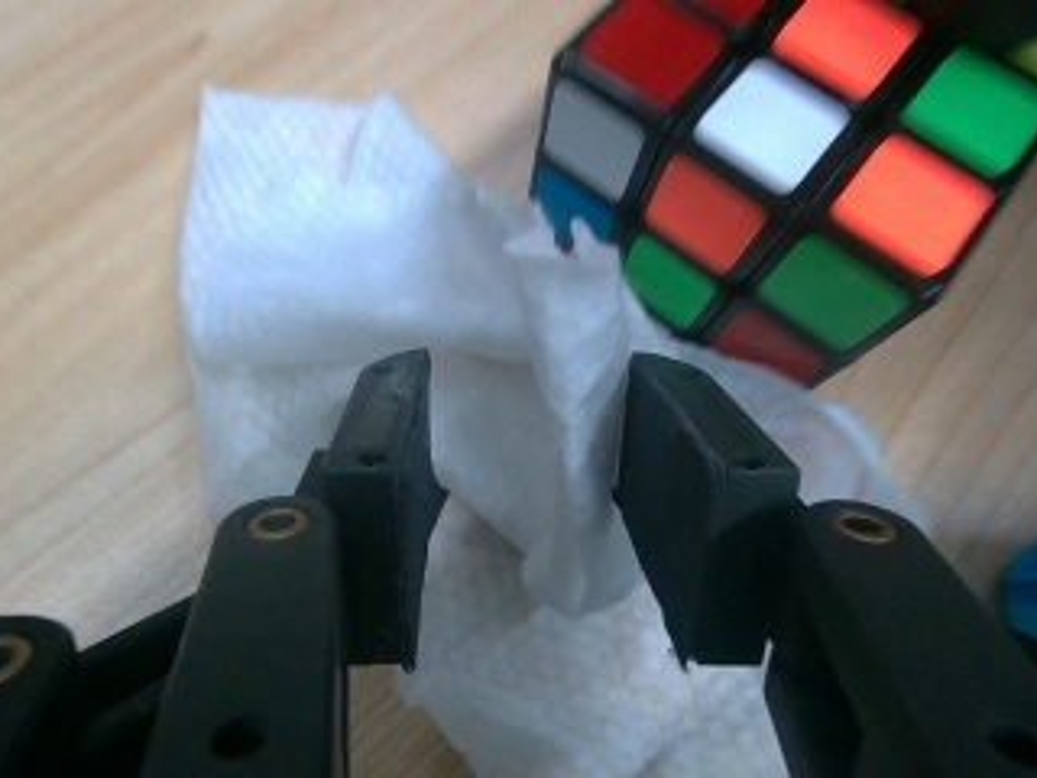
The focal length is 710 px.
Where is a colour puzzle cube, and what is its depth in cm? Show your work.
Position in the image: (789, 144)
Endpoints: (537, 165), (998, 206)
Apparent size = √((998 - 537)² + (206 - 165)²) = 463 px
Actual size ≈ 5.9 cm
Depth = focal length × actual size / apparent size = 710 × 5.9 / 463 = 9.0 cm
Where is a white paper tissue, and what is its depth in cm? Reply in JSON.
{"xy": [361, 260], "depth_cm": 12.2}
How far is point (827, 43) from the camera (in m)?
0.092
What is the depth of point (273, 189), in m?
0.136
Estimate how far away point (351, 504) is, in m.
0.072
